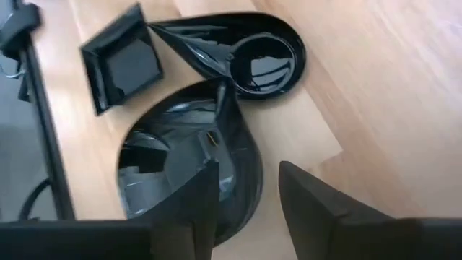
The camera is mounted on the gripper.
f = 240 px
Counting only the direction the gripper points, the glossy black teardrop plate @ (244, 46) is ahead of the jaw tips by 45 mm.
The horizontal offset in the image from the tool tip to the glossy black teardrop plate @ (244, 46) is 2 mm to the left.
According to the wrist camera, the glossy black teardrop plate @ (244, 46) sits relative to the claw's center line at 54 mm up.
